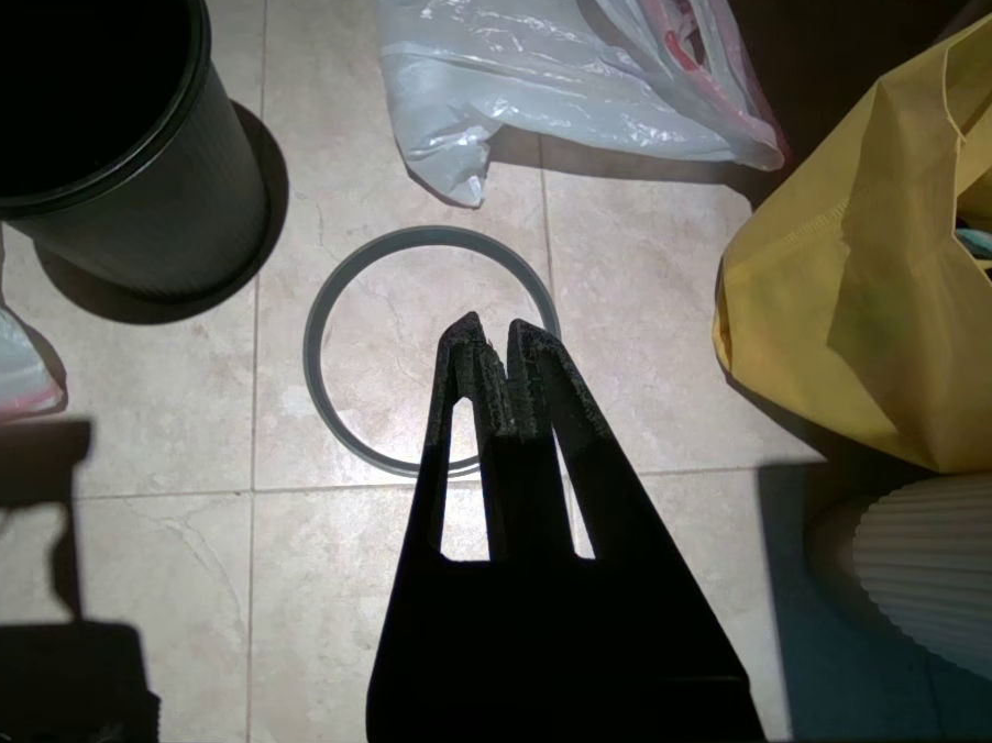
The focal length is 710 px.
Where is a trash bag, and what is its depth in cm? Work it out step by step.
Pixel: (591, 56)
Edge pixels: (386, 93), (744, 48)
Apparent size = sqrt((744 - 386)^2 + (93 - 48)^2) = 361 px
Actual size ≈ 35.2 cm
Depth = focal length * actual size / apparent size = 710 * 35.2 / 361 = 69.2 cm
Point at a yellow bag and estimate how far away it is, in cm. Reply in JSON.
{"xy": [873, 334], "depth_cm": 54.0}
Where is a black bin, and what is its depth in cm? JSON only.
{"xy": [47, 114], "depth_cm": 66.3}
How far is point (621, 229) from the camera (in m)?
0.736
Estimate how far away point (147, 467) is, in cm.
69.7
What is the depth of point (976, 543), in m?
0.427
